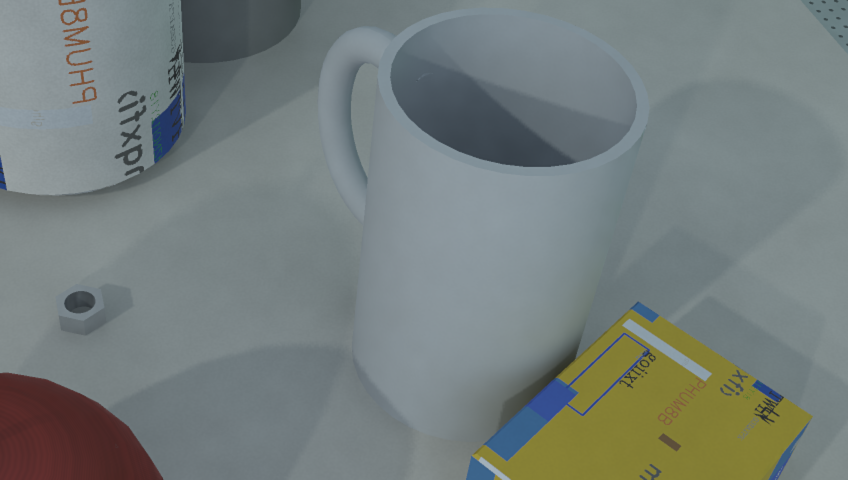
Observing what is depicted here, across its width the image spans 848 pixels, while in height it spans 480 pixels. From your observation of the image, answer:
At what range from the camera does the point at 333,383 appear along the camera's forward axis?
335 mm

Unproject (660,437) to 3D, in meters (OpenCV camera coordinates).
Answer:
(0.059, 0.049, 0.293)

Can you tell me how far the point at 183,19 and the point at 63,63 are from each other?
91 millimetres

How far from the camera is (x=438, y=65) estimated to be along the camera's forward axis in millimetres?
305

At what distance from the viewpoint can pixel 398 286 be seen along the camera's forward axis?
11.61 inches

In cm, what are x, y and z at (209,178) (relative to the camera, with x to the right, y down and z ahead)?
(-7.2, -2.1, 39.1)

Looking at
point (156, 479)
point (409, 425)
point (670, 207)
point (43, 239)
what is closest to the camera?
point (156, 479)

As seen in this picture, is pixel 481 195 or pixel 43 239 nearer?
pixel 481 195

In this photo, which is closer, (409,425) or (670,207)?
(409,425)

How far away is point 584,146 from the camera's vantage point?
12.35 inches

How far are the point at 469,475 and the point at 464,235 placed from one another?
62mm

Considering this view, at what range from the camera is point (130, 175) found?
377 millimetres

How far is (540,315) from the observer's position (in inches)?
11.49

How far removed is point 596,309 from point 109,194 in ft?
0.53

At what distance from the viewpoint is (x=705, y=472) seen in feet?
0.94

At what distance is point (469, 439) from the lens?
0.32m

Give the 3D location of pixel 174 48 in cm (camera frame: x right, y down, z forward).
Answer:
(-7.9, -6.1, 37.0)

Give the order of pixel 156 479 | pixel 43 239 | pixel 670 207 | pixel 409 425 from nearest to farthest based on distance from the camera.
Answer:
pixel 156 479 → pixel 409 425 → pixel 43 239 → pixel 670 207

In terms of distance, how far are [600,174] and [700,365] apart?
2.97 inches

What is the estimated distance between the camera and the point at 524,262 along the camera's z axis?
276 mm

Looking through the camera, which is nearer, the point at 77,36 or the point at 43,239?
the point at 77,36

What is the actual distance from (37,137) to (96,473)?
15.4 cm

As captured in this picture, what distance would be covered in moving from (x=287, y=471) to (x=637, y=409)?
0.308 feet
